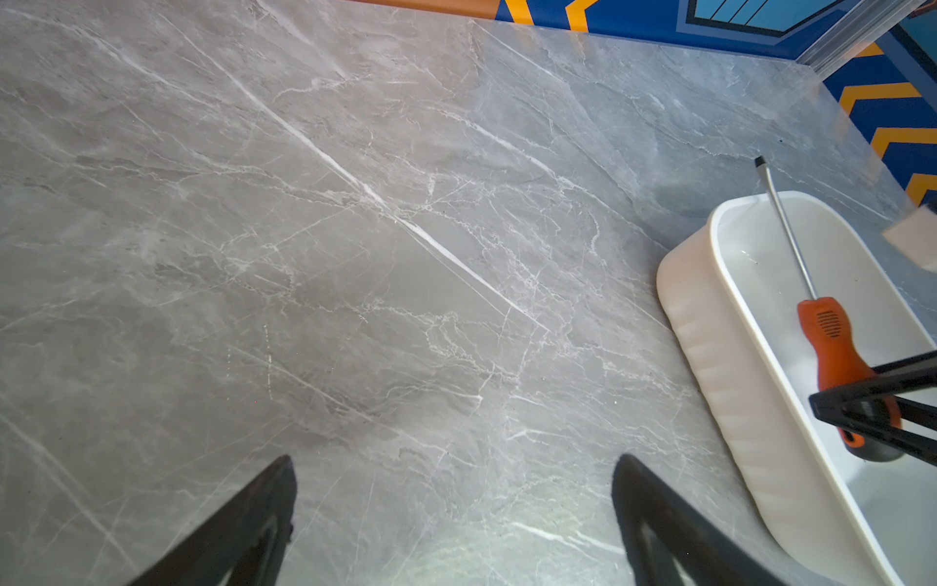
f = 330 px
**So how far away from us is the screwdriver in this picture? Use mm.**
232 mm

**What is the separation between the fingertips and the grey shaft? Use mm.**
329 mm

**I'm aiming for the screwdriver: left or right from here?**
right

